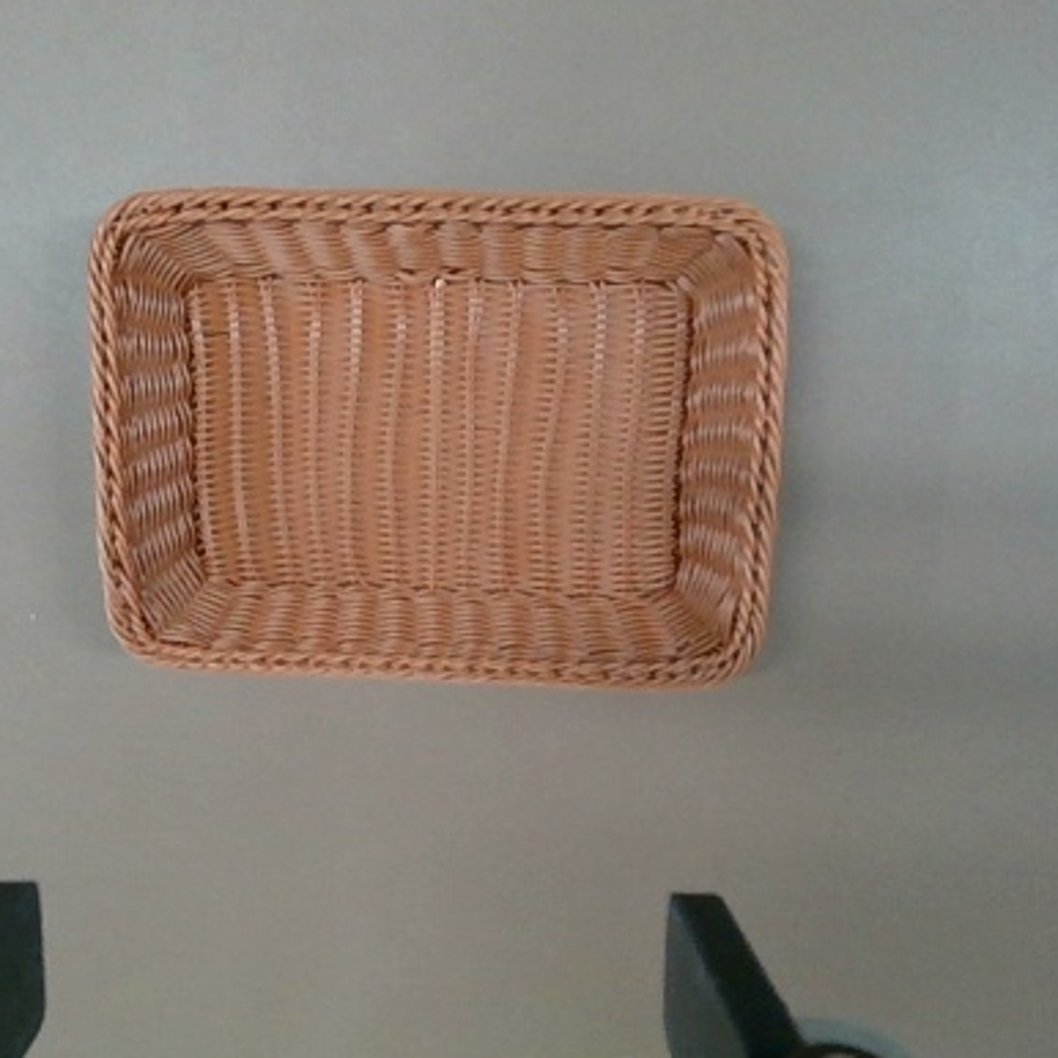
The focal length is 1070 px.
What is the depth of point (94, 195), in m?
0.581
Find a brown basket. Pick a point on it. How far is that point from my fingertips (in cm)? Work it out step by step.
Where the fingertips would meet: at (355, 950), depth ≈ 16.4 cm
Brown basket: at (442, 204), depth ≈ 51.4 cm
Forward = object depth − fingertip depth = 51.4 − 16.4 = 35.0 cm
Right of the fingertips ≈ 2.0 cm
Down from the fingertips ≈ -22.9 cm
Total distance = √(forward² + right² + down²) = √(35.0² + 2.0² + (-22.9)²) = 41.9 cm
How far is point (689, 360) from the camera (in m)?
0.575
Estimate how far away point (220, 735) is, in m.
0.632
